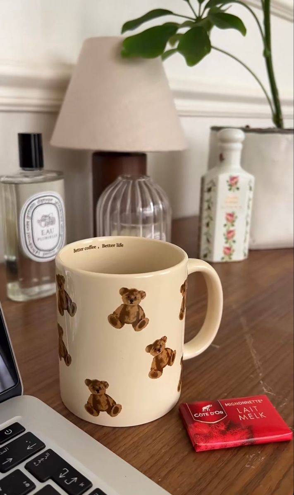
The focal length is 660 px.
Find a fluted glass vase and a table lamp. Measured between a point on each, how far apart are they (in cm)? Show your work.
Fluted glass vase: at (134, 208), depth ~ 70.7 cm
Table lamp: at (118, 112), depth ~ 68.9 cm
Gap in the image plane ~ 10.1 cm
Depth gap = 70.7 - 68.9 = 1.8 cm
Distance = sqrt(gap in the image plane**2 + depth gap**2) = sqrt(10.1**2 + 1.8**2) = 10.3 cm
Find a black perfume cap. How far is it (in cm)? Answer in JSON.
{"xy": [30, 151], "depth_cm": 62.4}
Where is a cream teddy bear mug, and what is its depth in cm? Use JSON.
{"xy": [127, 327], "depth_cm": 45.4}
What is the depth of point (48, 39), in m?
0.73
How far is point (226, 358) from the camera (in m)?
0.55
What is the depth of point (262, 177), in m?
0.79
